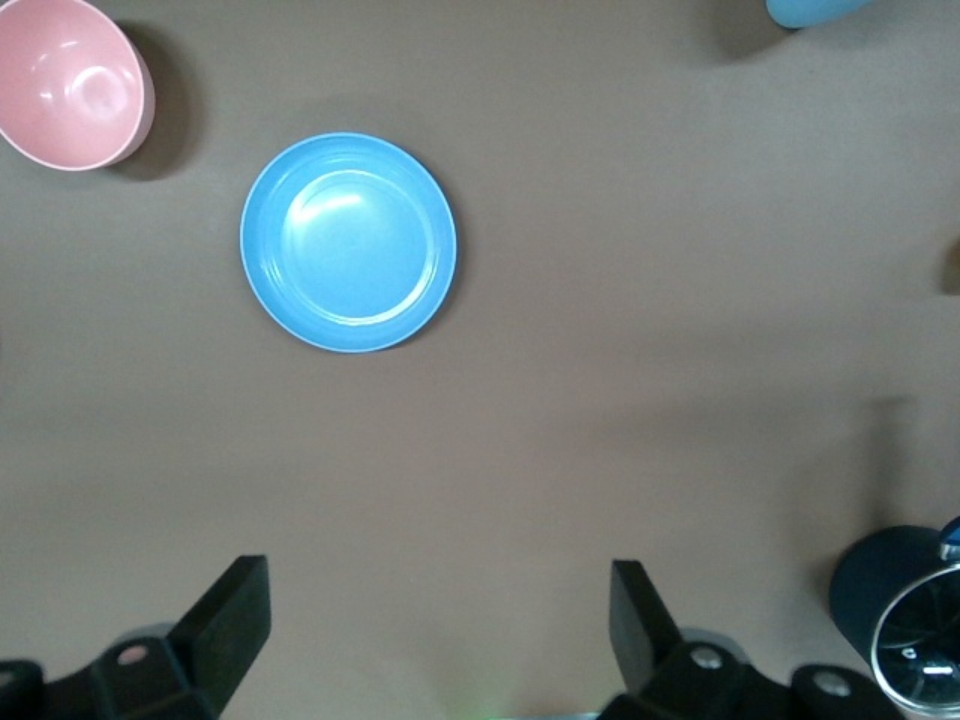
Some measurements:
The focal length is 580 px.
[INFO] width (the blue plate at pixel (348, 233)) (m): 0.20
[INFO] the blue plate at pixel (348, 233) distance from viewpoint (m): 0.55
